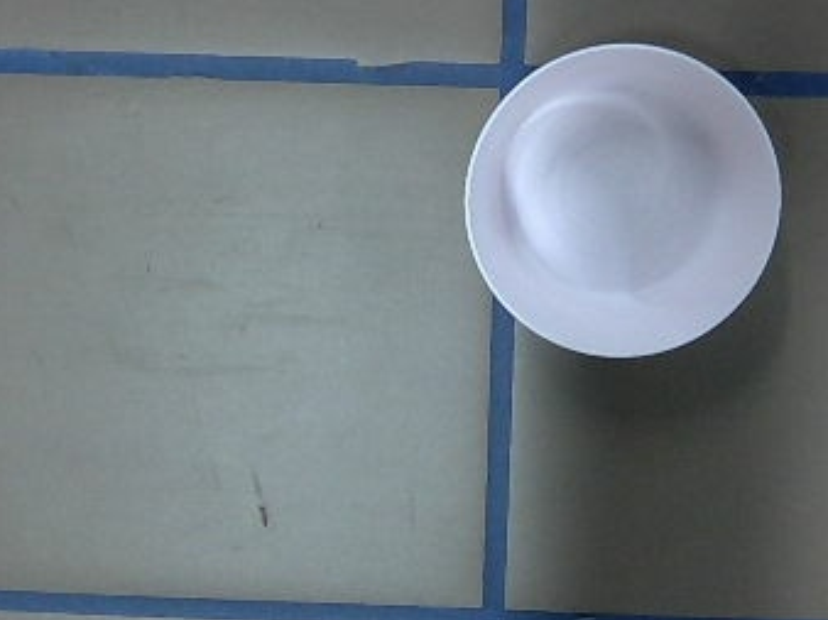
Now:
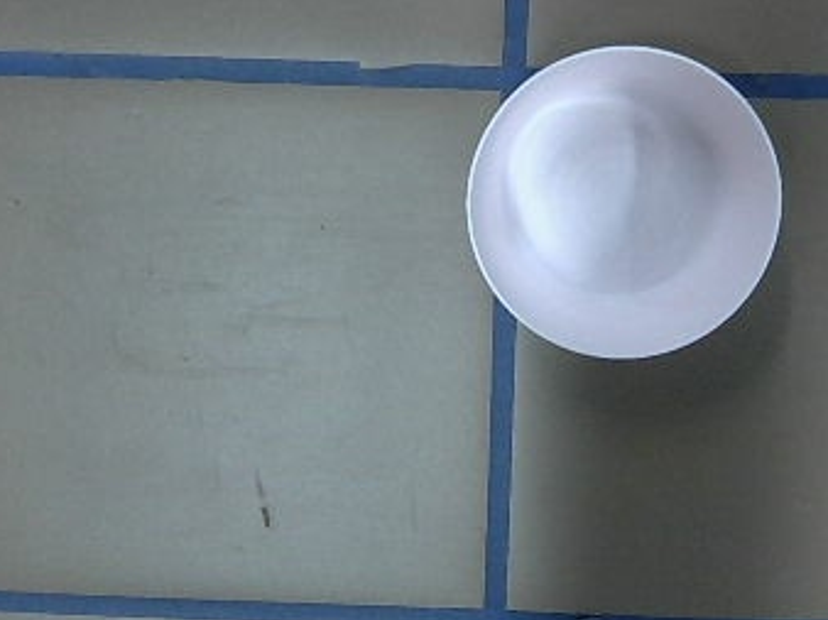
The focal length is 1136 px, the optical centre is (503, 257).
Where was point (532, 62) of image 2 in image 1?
[530, 60]
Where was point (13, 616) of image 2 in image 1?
[11, 615]
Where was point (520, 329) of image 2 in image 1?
[518, 328]
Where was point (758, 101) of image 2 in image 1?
[757, 99]
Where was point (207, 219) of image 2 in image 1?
[204, 217]
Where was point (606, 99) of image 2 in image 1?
[604, 97]
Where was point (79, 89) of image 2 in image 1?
[76, 87]
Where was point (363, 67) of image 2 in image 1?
[360, 65]
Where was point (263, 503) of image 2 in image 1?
[261, 502]
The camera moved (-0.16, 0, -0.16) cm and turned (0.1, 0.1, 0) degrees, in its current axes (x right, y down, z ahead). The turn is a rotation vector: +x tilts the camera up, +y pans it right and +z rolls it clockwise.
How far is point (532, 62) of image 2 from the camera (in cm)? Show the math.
In image 1: (530, 60)
Lens distortion: small
With the camera's turn undone = (530, 60) rotated by (-0.1, -0.1, 0) degrees = (528, 62)
Shift in x = 528 - 532 = -4 px, too small to triangulate
Estimated depth ≈ 46.6 cm
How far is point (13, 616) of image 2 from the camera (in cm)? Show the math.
In image 1: (11, 615)
Lens distortion: small
With the camera's turn undone = (11, 615) rotated by (-0.1, -0.1, 0) degrees = (8, 617)
Shift in x = 8 - 13 = -5 px, too small to triangulate
Estimated depth ≈ 50.9 cm
